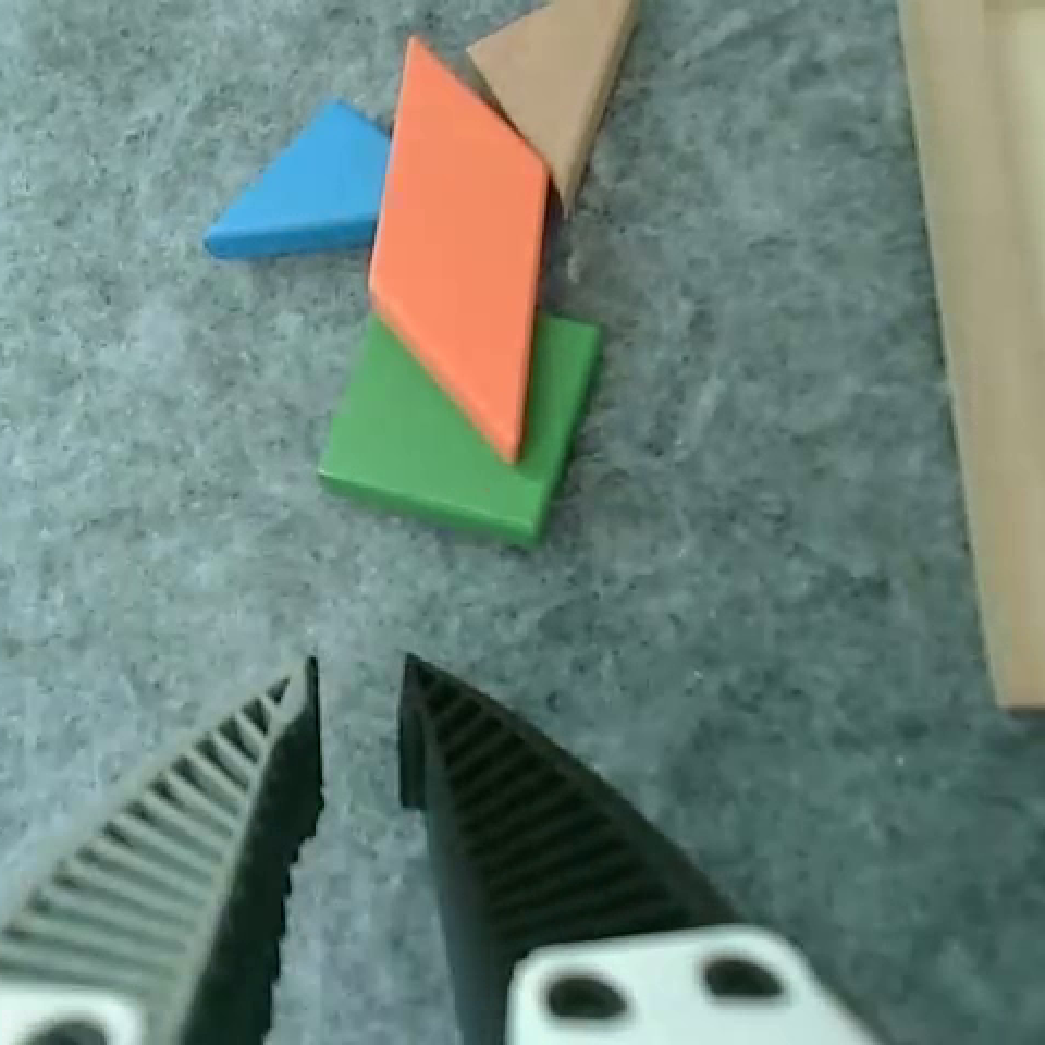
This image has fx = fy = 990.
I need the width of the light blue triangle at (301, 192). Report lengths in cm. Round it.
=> about 3 centimetres
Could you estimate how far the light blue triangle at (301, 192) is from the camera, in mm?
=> about 152 millimetres
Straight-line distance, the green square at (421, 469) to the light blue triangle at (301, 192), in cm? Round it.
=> about 5 centimetres
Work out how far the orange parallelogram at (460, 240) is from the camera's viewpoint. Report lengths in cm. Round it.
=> about 14 centimetres
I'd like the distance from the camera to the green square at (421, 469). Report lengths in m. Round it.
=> about 0.14 metres
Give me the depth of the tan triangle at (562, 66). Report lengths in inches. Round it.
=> about 6 inches
